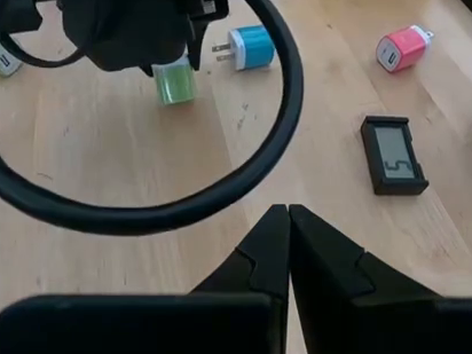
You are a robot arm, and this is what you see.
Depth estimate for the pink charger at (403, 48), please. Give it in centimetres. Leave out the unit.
32.1

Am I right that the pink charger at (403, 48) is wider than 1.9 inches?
No.

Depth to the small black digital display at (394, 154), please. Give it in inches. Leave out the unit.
10.8

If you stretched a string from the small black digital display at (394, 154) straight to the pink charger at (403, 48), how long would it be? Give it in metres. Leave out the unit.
0.106

